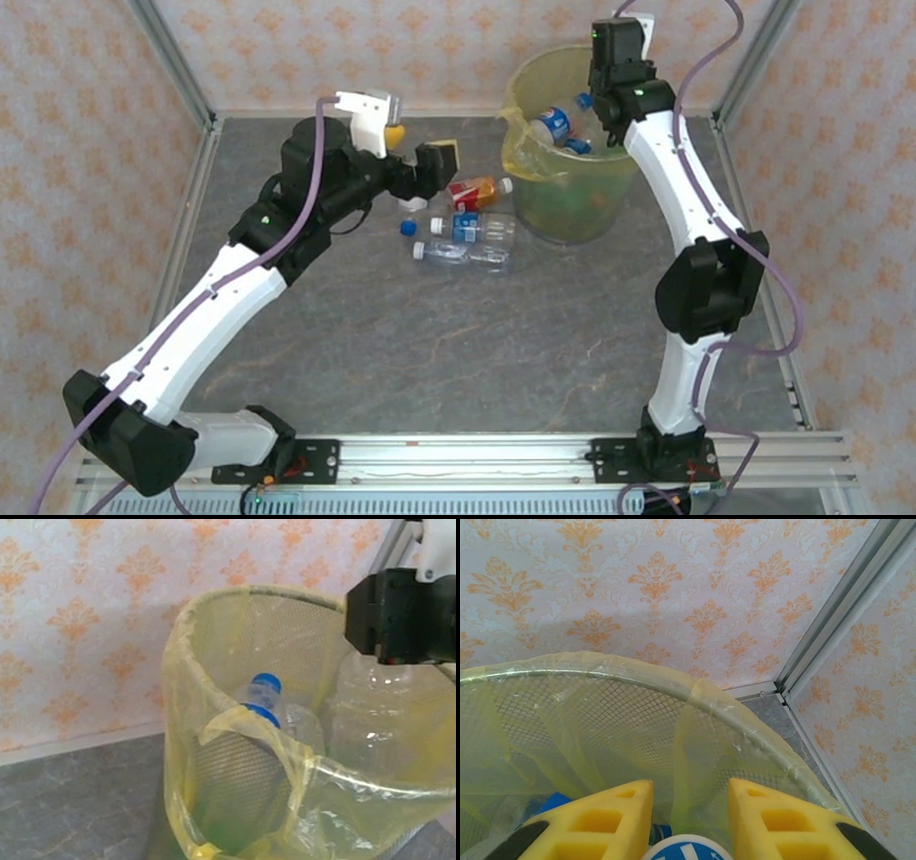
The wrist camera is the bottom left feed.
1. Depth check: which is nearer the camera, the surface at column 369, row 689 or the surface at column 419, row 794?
surface at column 419, row 794
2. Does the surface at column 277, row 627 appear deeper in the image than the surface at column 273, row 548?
No
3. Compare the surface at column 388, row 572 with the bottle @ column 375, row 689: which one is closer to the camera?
surface at column 388, row 572
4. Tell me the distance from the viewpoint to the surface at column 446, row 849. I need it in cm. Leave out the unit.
66.9
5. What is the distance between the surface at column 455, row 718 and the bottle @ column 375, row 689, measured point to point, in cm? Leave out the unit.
9.9
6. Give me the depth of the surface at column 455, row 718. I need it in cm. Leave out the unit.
40.8
